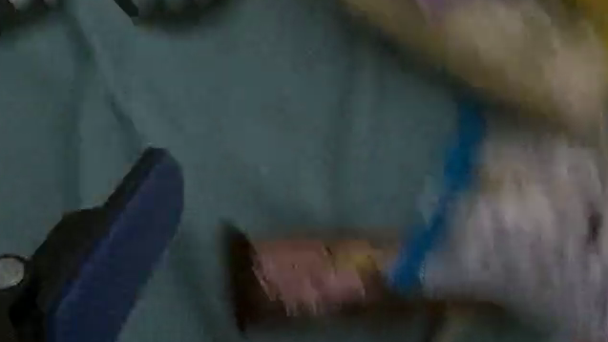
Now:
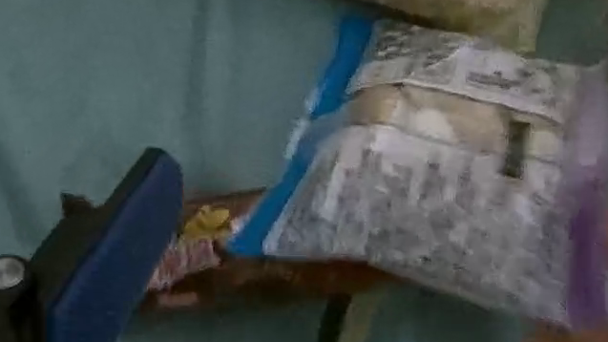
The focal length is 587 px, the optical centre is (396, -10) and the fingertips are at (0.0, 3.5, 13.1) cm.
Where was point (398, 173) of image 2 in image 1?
[517, 238]
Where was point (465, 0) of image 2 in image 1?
[565, 112]
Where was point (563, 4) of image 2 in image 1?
out of view
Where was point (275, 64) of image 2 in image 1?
[409, 140]
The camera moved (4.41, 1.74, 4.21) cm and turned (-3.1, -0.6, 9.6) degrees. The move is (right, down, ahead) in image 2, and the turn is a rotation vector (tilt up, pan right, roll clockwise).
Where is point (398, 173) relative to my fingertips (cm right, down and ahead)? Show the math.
In image 1: (517, 238)
Lens distortion: too large to triangulate
Estimated depth: about 10.9 cm
Right of the camera = (x - centre x) * depth / focal length = (398 - 396) * 10.9 / 587 = 0.0 cm
Down from the camera = (y - centre y) * depth / focal length = (173 - (-10)) * 10.9 / 587 = 3.4 cm
Offset = (right, down, depth) - fingertips = (0.0, 3.4, 10.9) - (0.0, 3.5, 13.1) = (0.0, -0.1, -2.2) cm
Between the fingers? yes
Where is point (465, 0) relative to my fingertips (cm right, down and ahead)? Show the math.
In image 1: (565, 112)
Lens distortion: too large to triangulate
Estimated depth: about 13.7 cm
Right of the camera = (x - centre x) * depth / focal length = (465 - 396) * 13.7 / 587 = 1.6 cm
Down from the camera = (y - centre y) * depth / focal length = (0 - (-10)) * 13.7 / 587 = 0.2 cm
Offset = (right, down, depth) - fingertips = (1.6, 0.2, 13.7) - (0.0, 3.5, 13.1) = (1.6, -3.3, 0.6) cm
Between the fingers? no
